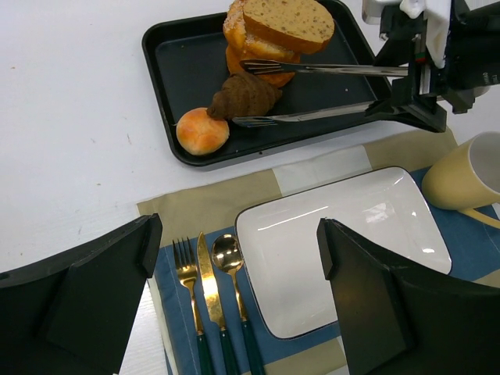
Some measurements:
Left or right: where is the black tray seen at 176,70 relative to the jaws? left
Left or right: where is the stacked slices seen at 285,21 relative to the jaws? right
Left or right: where is the white plate seen at 294,258 relative to the jaws? right
Left or right: where is the round bun seen at 201,130 relative to the jaws? left
How much space is there between your fingertips and the dark croissant seen at 244,94 in cm? 27.9
